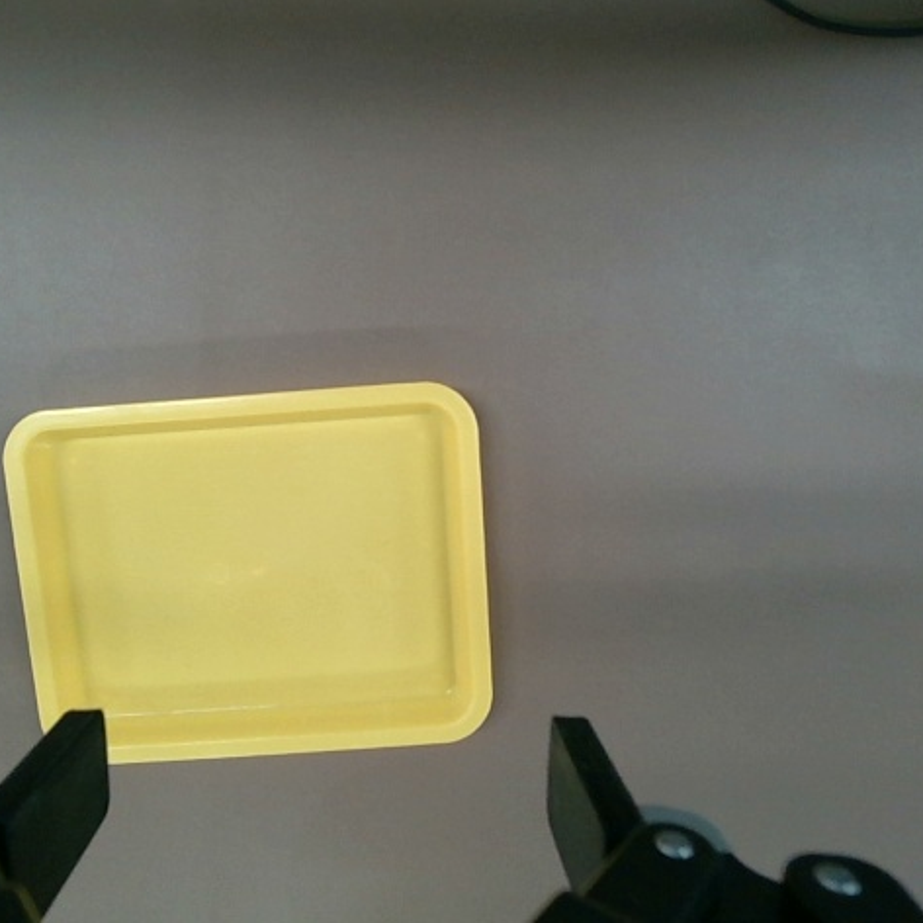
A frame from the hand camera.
* **claw tip to the yellow tray seen at <247, 573> distance:** 41.3 centimetres.
